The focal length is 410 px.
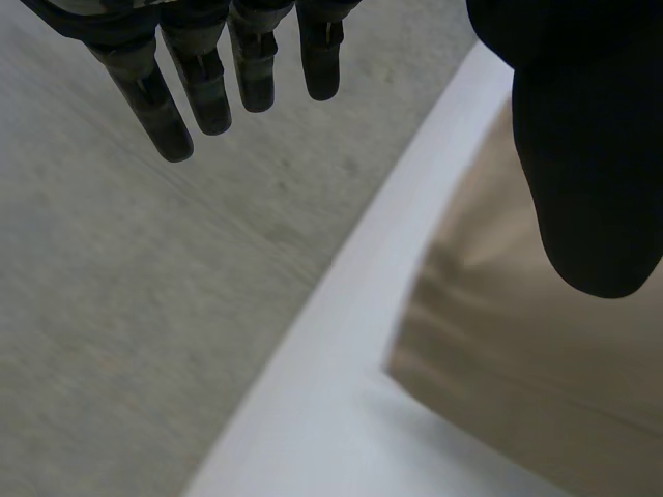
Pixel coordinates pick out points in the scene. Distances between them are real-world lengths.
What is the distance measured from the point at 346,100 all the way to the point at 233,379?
525 mm

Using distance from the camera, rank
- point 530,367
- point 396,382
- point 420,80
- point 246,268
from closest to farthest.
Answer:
point 530,367
point 396,382
point 246,268
point 420,80

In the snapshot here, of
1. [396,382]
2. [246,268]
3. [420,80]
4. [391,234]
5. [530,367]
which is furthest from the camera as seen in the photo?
[420,80]

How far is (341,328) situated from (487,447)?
274 mm

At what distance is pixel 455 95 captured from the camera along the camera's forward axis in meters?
0.727

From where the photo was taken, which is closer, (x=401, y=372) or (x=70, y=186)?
(x=401, y=372)

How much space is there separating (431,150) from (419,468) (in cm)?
49.7

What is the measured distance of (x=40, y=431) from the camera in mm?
533

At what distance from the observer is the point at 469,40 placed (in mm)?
879

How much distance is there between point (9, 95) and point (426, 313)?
0.626 metres

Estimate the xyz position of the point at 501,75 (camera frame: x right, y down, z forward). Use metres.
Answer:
(0.243, -0.254, 0.579)

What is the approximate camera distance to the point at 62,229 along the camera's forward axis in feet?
1.851

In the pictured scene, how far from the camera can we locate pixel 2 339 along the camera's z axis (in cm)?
52.7

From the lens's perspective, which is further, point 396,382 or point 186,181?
point 186,181

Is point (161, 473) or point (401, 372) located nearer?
point (401, 372)

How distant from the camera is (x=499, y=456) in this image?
21.0cm

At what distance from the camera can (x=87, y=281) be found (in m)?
0.569

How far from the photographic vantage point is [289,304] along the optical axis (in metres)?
0.675

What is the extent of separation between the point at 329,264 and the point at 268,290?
116 mm

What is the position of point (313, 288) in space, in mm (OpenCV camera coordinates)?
(-33, 62, 692)

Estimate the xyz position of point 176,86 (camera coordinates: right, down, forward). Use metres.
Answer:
(-0.245, -0.261, 0.635)

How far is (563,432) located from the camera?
19.2 cm

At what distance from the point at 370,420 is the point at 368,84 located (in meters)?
0.642
